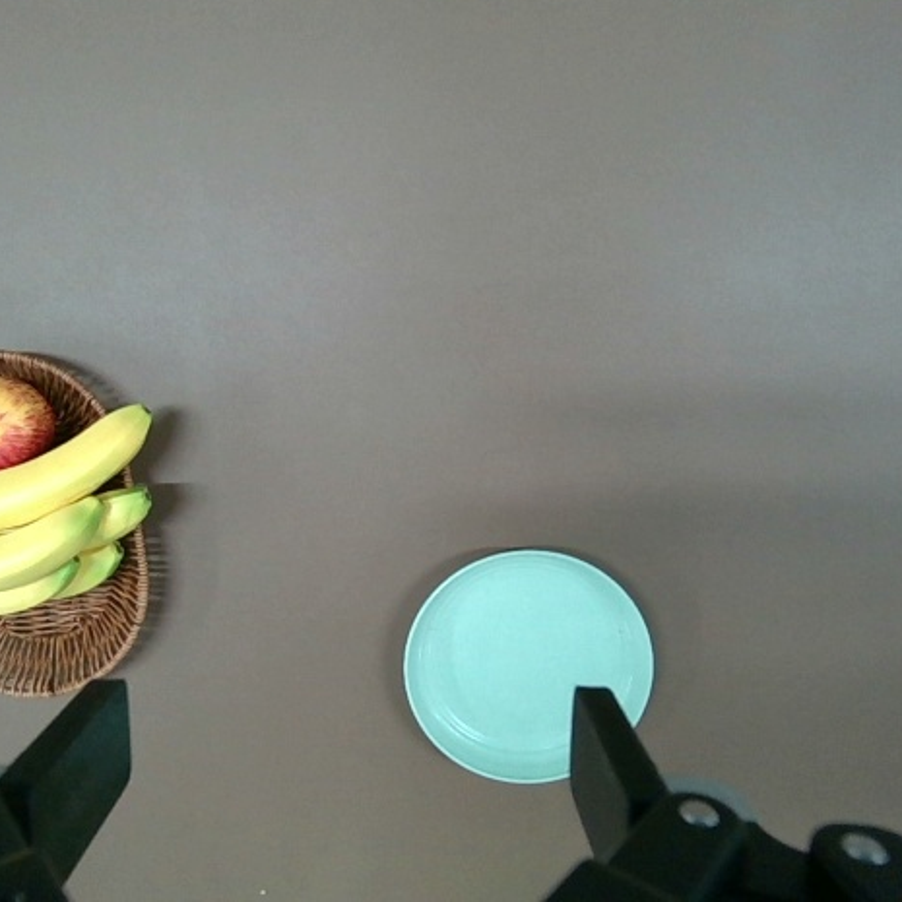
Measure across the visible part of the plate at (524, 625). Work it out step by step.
Actual size ≈ 19.9 cm
Opposite edges: (429, 736), (622, 589)
Apparent size = √((622 − 429)² + (736 − 589)²) = 243 px
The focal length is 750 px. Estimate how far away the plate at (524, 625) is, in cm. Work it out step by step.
Depth = focal length × actual size / apparent size = 750 × 19.9 / 243 = 61.4 cm
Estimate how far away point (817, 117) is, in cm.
55.9
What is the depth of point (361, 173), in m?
0.57
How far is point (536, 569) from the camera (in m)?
0.61
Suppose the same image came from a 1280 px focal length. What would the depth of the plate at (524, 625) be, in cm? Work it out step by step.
Depth = focal length × actual size / apparent size = 1280 × 19.9 / 243 = 104.8 cm
